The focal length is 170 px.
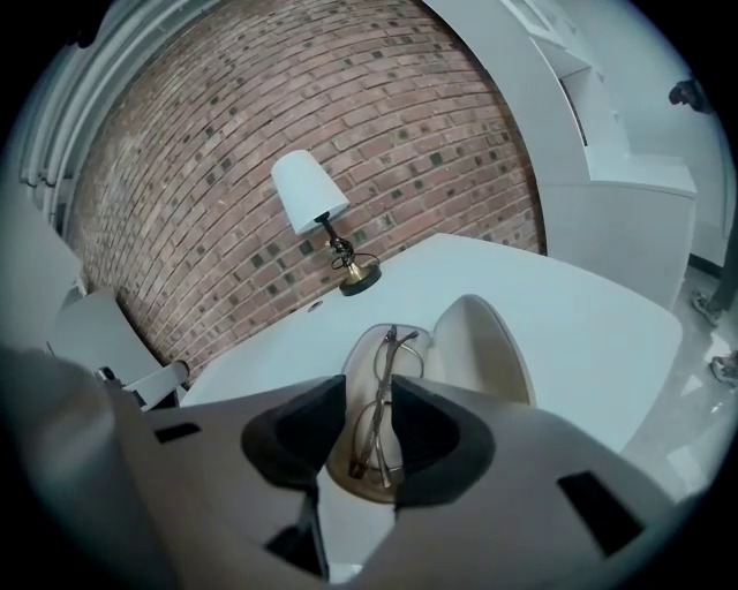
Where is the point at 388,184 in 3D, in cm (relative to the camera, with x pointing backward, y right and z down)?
(-49.8, 6.0, -34.2)

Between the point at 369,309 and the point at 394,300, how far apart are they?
0.188 feet

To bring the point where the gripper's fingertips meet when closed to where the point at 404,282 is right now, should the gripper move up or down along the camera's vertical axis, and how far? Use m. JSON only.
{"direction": "up", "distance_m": 0.074}

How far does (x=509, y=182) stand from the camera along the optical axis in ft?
1.692

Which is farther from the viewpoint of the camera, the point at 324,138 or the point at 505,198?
the point at 505,198

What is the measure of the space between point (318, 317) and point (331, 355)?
0.609 feet

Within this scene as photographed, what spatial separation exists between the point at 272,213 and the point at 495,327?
2.033ft

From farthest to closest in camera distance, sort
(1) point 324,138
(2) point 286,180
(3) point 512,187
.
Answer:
1. (3) point 512,187
2. (1) point 324,138
3. (2) point 286,180

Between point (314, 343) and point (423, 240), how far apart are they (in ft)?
1.574

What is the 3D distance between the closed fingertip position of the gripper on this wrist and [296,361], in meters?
0.272

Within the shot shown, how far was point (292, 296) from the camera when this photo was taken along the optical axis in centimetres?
60.3

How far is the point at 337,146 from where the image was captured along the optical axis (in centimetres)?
43.6

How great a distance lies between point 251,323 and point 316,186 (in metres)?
0.581

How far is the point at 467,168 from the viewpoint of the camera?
0.492 m

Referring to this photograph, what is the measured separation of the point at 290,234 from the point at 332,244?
18.8cm

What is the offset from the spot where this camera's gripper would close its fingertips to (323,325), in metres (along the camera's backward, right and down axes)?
(-0.293, -0.101, 0.025)

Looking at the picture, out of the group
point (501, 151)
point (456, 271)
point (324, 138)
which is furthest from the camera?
point (501, 151)

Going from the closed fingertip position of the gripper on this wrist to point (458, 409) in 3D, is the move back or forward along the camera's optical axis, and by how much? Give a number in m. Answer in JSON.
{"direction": "back", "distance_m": 0.051}

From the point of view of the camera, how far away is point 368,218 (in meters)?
0.533

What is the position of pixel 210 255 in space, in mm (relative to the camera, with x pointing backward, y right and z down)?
(-503, -584, -138)

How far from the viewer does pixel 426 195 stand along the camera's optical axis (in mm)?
520

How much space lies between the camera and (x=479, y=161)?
48.3 cm

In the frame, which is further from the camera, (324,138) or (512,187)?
(512,187)

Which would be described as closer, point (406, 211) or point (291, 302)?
point (406, 211)

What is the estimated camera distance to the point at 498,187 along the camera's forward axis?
0.522m

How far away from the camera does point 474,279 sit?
25.6cm

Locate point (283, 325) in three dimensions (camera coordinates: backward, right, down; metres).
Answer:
(-0.554, -0.293, 0.112)
